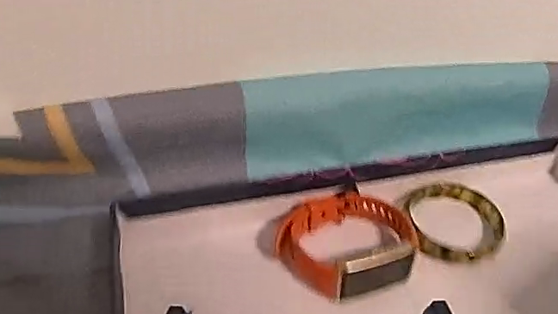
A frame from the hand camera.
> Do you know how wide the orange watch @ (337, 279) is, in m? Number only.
0.073
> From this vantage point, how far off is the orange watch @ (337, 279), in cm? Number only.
24.4
